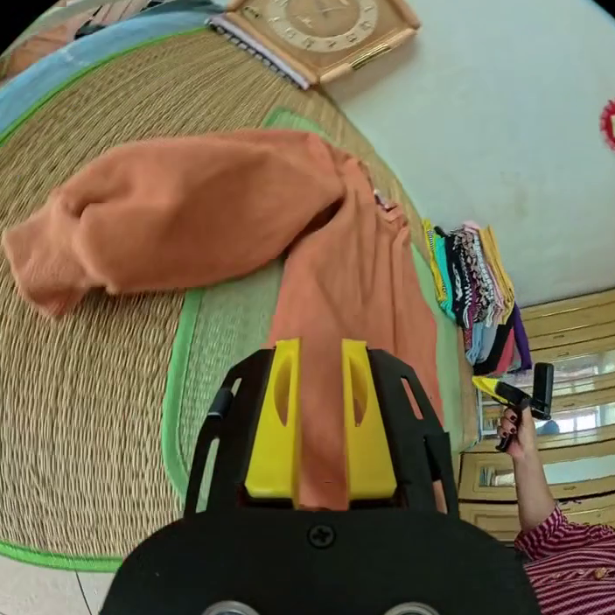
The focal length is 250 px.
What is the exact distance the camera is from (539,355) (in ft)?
4.861

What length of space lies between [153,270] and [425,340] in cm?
73.5

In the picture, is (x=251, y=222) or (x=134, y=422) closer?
(x=134, y=422)

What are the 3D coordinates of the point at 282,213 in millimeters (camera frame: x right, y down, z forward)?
(-34, -126, 323)

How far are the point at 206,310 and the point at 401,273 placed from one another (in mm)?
595

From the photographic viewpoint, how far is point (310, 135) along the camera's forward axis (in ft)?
1.713

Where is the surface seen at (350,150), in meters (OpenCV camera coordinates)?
(0.131, -0.521, 0.728)

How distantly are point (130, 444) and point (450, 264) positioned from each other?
4.329 ft

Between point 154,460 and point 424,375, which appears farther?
point 424,375

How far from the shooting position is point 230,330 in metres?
0.285

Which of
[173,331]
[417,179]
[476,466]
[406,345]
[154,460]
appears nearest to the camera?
[154,460]

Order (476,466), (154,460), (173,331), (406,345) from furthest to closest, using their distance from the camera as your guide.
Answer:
1. (476,466)
2. (406,345)
3. (173,331)
4. (154,460)

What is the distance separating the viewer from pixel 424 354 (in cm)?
68.9

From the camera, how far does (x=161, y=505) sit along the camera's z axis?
0.521 ft

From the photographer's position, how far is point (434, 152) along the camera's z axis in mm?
889

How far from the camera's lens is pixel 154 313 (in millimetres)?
227

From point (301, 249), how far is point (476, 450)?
228.4 centimetres

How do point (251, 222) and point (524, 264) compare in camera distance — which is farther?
point (524, 264)

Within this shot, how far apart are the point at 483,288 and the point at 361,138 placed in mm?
822

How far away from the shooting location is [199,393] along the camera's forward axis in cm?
23.3

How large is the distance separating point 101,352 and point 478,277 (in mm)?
1259

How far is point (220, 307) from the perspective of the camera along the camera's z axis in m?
0.284

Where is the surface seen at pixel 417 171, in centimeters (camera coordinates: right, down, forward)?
(49.2, -64.9, 99.9)
